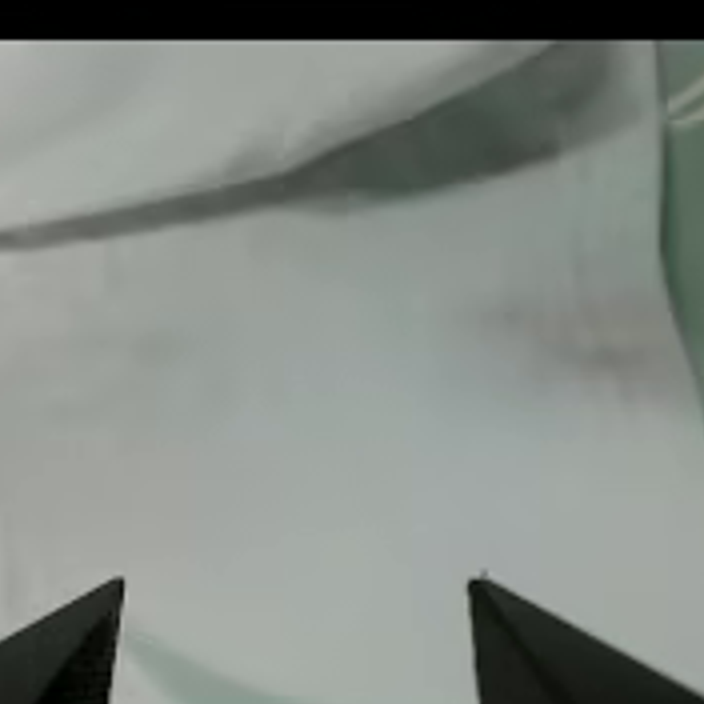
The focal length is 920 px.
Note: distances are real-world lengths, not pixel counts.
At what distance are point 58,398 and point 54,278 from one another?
49 mm

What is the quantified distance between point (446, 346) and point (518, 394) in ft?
0.071

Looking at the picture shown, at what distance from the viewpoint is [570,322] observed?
21.0 cm

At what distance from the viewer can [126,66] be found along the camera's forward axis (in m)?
0.270

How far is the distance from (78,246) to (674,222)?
7.68 inches

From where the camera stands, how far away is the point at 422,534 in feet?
0.834

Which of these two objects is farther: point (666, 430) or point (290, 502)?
point (290, 502)

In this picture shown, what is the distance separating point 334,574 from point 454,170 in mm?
130

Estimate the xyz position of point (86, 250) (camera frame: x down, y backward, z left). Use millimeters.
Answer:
(-34, -306, 89)

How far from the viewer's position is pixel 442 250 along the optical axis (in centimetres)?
22.5

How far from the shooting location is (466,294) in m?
0.223

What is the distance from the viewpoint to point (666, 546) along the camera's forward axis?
0.695 ft

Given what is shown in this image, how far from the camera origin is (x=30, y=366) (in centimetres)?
34.8

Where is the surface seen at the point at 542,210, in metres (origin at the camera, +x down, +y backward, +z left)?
(-0.031, -0.207, -0.041)

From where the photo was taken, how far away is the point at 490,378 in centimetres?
22.6

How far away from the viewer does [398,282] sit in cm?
23.4

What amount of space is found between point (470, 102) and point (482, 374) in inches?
2.48

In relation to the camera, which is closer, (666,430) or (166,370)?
(666,430)

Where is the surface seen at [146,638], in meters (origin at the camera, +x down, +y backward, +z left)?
(0.115, -0.357, 0.083)

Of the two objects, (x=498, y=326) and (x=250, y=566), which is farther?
(x=250, y=566)

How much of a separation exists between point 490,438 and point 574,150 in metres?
0.072
